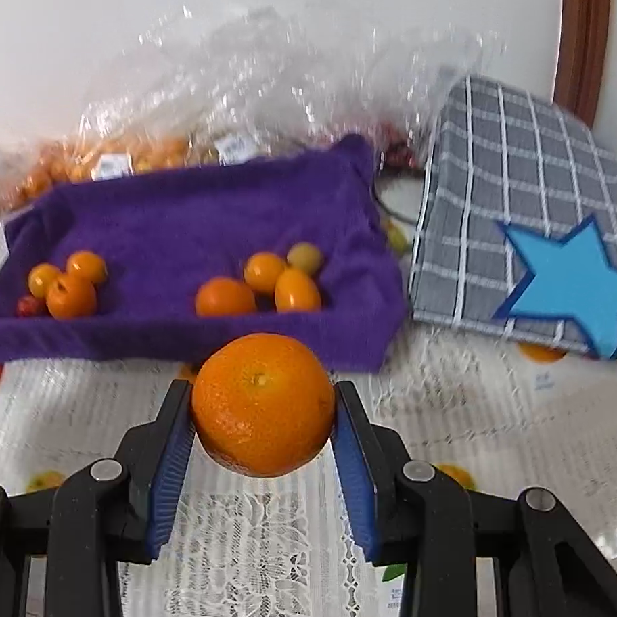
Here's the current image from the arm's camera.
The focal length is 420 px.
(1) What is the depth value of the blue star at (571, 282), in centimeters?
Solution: ~26.0 centimeters.
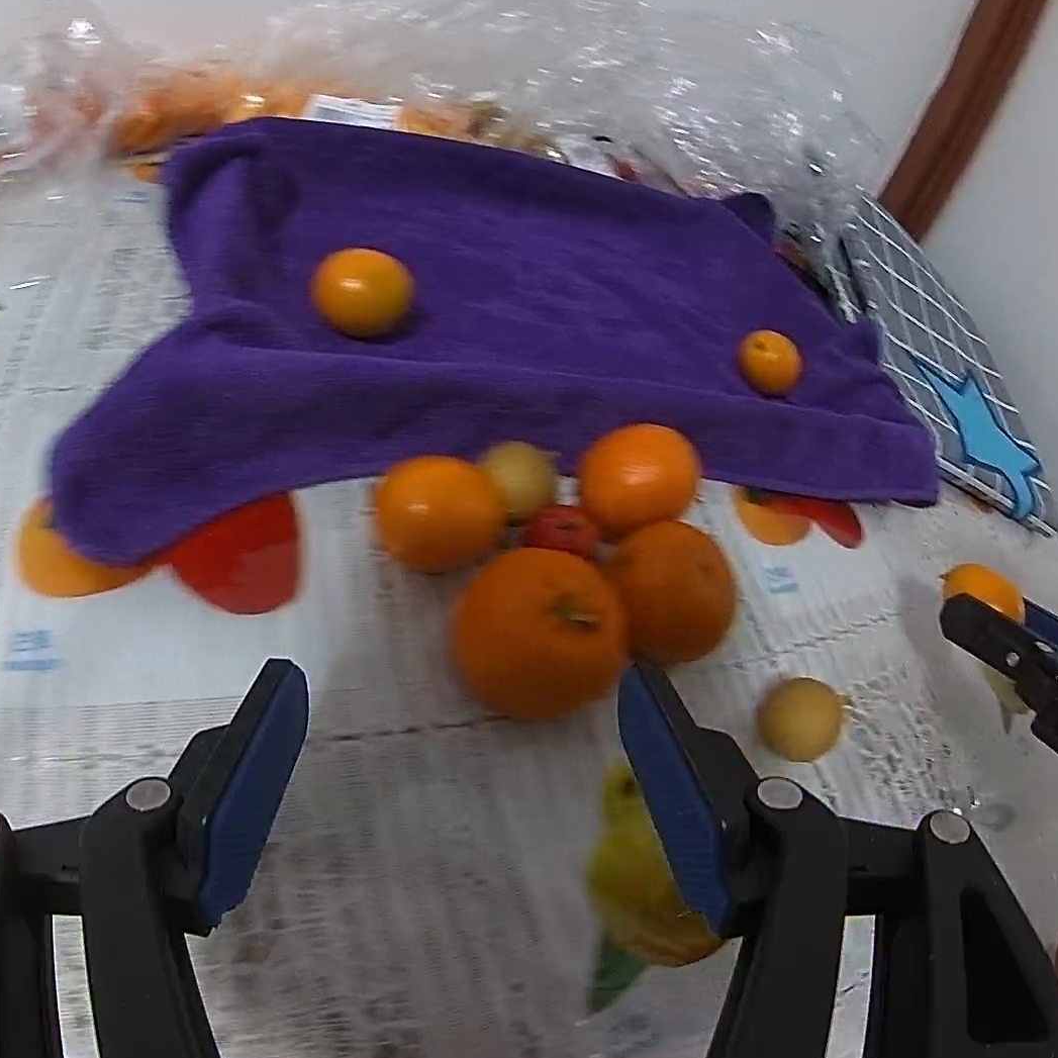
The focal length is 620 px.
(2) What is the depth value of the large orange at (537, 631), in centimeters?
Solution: ~13.4 centimeters.
